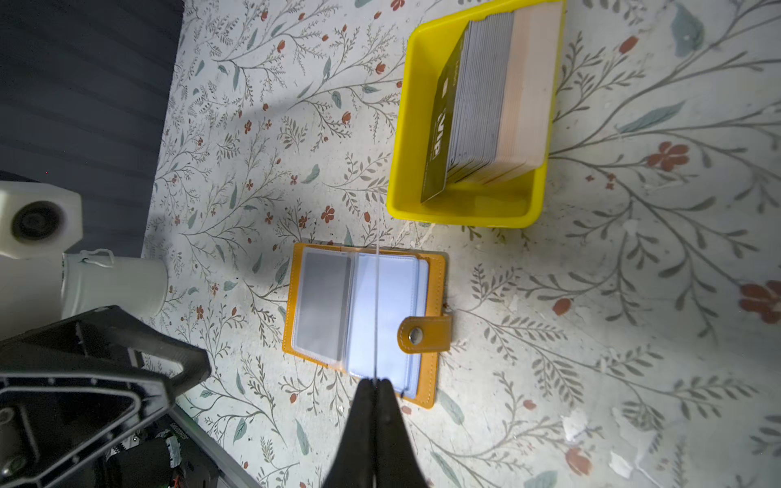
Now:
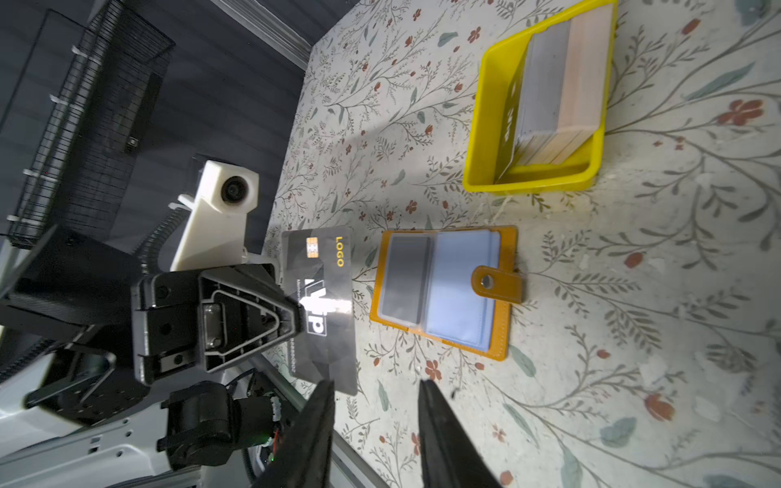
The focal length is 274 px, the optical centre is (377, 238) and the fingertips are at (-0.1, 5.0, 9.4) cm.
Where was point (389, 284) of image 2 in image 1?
[304, 309]
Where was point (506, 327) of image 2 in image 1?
[434, 371]
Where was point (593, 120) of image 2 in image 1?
[537, 155]
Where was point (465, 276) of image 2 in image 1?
[390, 312]
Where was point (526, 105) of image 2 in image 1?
[461, 117]
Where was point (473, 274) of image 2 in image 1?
[400, 328]
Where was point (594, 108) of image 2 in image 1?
[538, 139]
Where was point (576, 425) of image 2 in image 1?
[502, 477]
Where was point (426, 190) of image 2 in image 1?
[345, 195]
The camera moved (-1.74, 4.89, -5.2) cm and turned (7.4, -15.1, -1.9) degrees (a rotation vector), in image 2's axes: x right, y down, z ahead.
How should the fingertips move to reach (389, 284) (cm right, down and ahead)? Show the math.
Same point in image 1: (304, 309)
Lens distortion: small
Corrected for the turn = (304, 309) rotated by (-7.4, 15.1, 1.9) degrees = (374, 344)
Parallax in y = 344 − 284 = 60 px
Pixels from centre = 344 − 238 = 106 px
Depth = (focal length × move down − pixels from centre × move ahead) ÷ parallax = (274 × 4.89 − 106 × (-5.2)) ÷ 60 = (1339.86 − (-551.2)) ÷ 60 = 1891.06 ÷ 60 = 31.5 cm
Right of the camera ≈ 1.4 cm
Down from the camera ≈ 4.9 cm
Offset = (right, down, depth) − fingertips = (1.4, 4.9, 31.5) − (-0.1, 5.0, 9.4) = (1.5, -0.1, 22.1) cm
If I closed now, would that point be between the fingertips? no
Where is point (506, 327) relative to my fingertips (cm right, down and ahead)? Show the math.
Same point in image 1: (434, 371)
Lens distortion: small
Corrected for the turn = (434, 371) rotated by (-7.4, 15.1, 1.9) degrees = (518, 438)
Parallax in y = 438 − 327 = 111 px
Pixels from centre = 438 − 238 = 200 px
Depth = (focal length × move down − pixels from centre × move ahead) ÷ parallax = (274 × 4.89 − 200 × (-5.2)) ÷ 111 = (1339.86 − (-1040)) ÷ 111 = 2379.86 ÷ 111 = 21.4 cm
Right of the camera ≈ 10.1 cm
Down from the camera ≈ 6.5 cm
Offset = (right, down, depth) − fingertips = (10.1, 6.5, 21.4) − (-0.1, 5.0, 9.4) = (10.2, 1.5, 12.0) cm
If I closed now, would that point be between the fingertips? no
